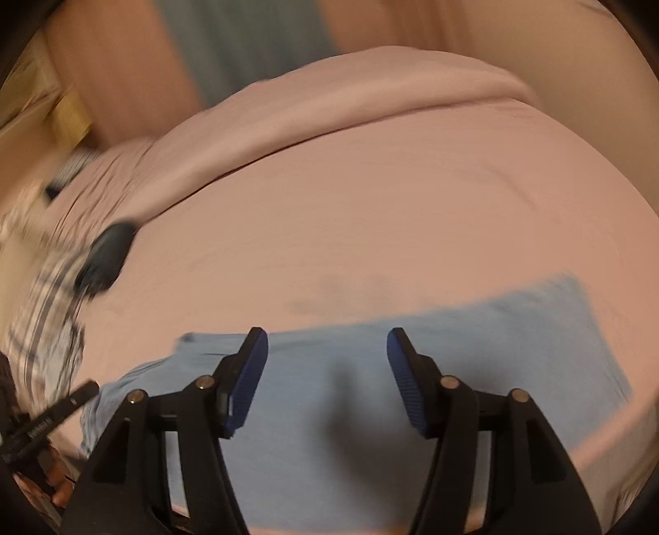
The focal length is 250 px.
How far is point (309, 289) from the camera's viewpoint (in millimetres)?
270

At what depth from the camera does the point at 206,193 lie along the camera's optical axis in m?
0.55

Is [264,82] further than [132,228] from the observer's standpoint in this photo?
Yes

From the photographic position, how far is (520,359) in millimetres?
150

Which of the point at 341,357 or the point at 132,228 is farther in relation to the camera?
the point at 132,228

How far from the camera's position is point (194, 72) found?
2.883 ft

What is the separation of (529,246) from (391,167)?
23.6 cm

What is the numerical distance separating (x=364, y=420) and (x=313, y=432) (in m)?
0.04

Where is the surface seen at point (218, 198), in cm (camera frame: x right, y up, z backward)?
(-24.5, 15.1, -49.7)

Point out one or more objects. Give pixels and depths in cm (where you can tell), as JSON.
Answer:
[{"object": "plaid pillow", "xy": [45, 312]}, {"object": "jeans", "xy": [473, 341], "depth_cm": 17.7}]

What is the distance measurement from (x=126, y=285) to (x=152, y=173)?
537 mm

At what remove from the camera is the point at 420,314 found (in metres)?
0.21

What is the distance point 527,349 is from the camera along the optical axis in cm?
15.2

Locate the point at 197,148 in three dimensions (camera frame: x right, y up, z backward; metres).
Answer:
(-0.384, 0.344, -0.594)

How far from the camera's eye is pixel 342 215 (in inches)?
12.84

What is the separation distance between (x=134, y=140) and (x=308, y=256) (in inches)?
62.06

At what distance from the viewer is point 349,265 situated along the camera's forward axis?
0.892 ft
